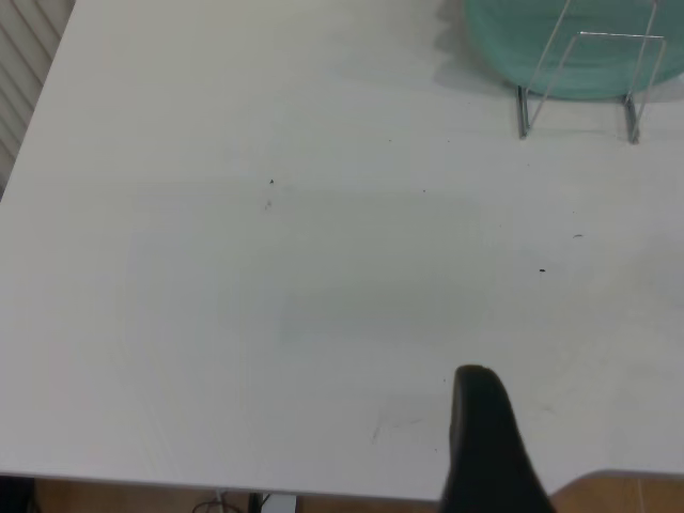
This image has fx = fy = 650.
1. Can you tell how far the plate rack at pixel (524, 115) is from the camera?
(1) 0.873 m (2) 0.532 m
2
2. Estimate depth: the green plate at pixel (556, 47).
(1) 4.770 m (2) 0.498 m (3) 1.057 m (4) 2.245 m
2
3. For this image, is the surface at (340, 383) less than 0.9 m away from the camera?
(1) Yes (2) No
1
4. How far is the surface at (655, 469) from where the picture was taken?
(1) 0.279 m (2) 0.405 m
2
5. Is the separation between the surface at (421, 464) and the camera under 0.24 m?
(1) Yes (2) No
2
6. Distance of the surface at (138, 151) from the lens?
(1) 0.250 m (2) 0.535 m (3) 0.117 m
2
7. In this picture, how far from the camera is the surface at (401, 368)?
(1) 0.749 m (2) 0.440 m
2
